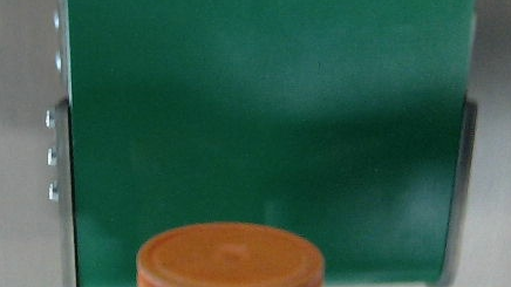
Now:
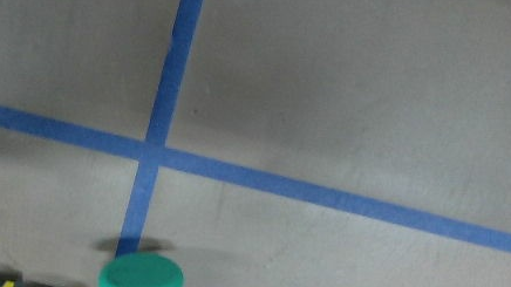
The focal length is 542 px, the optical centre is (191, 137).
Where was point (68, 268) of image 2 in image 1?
out of view
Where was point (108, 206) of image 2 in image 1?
out of view
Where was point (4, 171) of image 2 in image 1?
out of view
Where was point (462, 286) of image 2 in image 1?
out of view
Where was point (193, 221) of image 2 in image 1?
out of view
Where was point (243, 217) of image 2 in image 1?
out of view
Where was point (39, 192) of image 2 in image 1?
out of view
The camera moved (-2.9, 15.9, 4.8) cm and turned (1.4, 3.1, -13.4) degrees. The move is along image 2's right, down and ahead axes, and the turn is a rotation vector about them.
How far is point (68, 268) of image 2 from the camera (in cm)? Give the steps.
In image 1: out of view, so can't triangulate
Depth ≈ 27.1 cm
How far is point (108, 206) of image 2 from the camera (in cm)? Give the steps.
In image 1: out of view, so can't triangulate
Depth ≈ 26.5 cm
